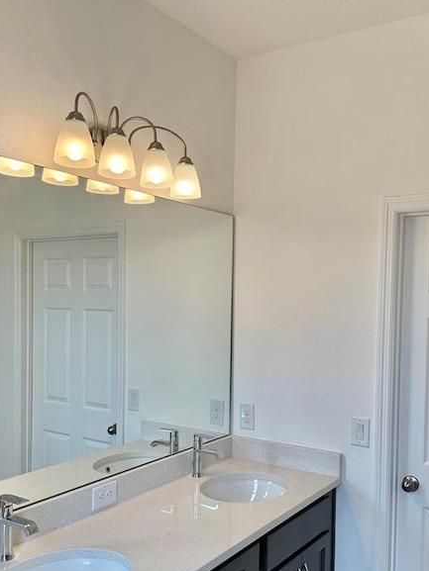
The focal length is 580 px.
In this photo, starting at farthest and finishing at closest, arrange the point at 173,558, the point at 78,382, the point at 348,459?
the point at 348,459, the point at 78,382, the point at 173,558

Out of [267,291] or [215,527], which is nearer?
[215,527]

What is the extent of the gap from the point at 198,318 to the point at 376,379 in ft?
2.73

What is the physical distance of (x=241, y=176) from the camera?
2.83 m

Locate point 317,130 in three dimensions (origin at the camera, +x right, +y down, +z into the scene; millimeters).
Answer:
(452, -678, 2627)

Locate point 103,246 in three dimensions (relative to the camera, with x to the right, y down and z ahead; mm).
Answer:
(-413, -141, 2163)

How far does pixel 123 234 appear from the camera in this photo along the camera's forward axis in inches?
88.4

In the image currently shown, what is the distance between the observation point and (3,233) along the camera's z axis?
1.78 meters

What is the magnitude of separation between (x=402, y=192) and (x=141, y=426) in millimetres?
1429

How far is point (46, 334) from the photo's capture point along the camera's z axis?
1932 mm

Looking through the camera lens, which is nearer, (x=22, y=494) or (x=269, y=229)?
(x=22, y=494)

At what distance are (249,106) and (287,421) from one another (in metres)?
1.49

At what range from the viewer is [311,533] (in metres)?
2.24

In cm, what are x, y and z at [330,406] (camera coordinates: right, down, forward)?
(51, 53, 251)

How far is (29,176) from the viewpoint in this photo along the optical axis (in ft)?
6.06

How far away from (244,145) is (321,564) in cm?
191

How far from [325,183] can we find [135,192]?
2.82 feet

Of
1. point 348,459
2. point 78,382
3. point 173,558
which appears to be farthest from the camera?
point 348,459

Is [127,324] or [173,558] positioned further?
[127,324]

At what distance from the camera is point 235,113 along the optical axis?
2849 millimetres

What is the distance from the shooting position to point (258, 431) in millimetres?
2693

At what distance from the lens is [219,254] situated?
2759mm

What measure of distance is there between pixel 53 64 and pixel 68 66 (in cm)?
6
